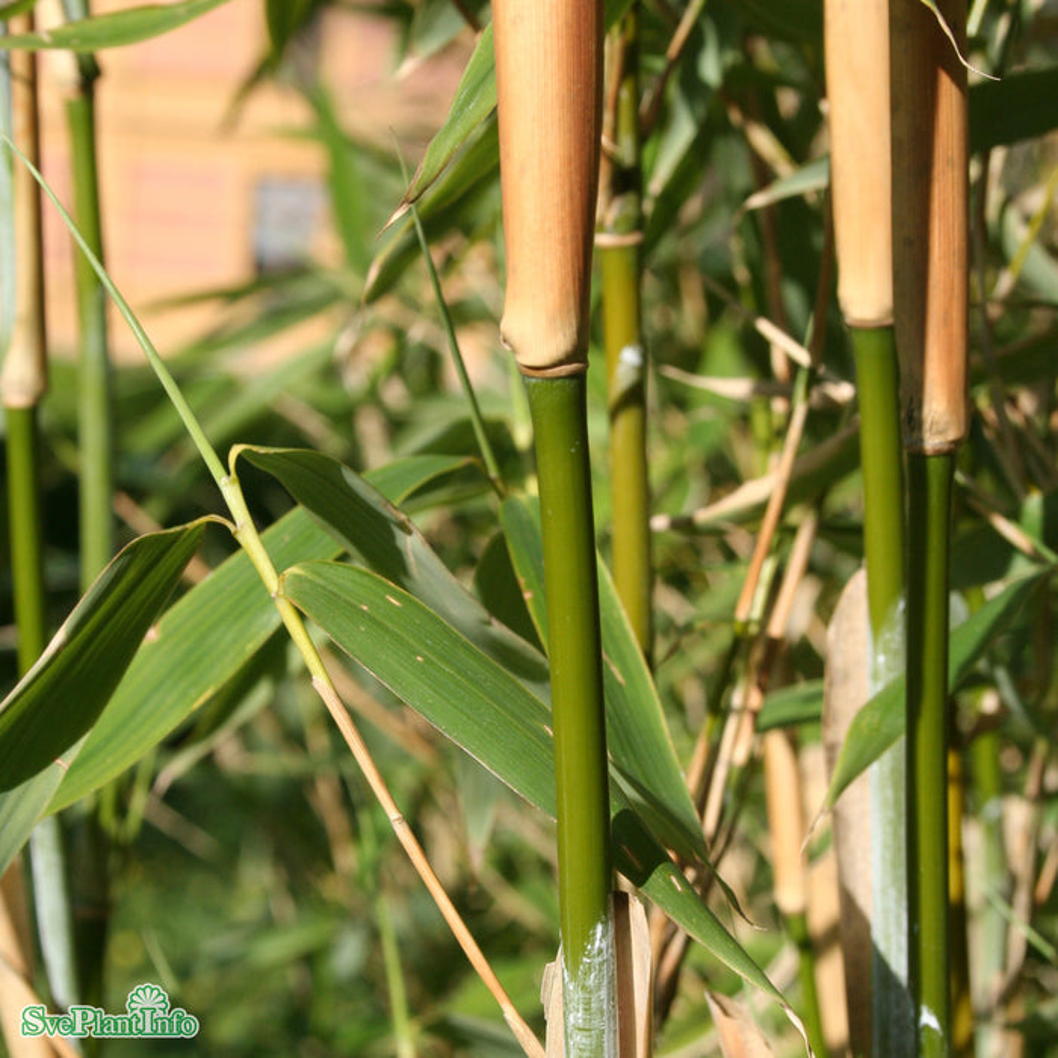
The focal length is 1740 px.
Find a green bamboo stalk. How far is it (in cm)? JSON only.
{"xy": [886, 665], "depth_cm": 44.2}
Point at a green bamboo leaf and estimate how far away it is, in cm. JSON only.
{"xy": [490, 721], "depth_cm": 40.6}
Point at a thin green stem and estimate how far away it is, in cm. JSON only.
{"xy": [88, 491], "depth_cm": 56.0}
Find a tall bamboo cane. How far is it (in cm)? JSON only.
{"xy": [627, 336], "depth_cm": 49.0}
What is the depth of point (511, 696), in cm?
41.2
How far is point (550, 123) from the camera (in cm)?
34.9
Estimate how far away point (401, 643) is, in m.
0.409
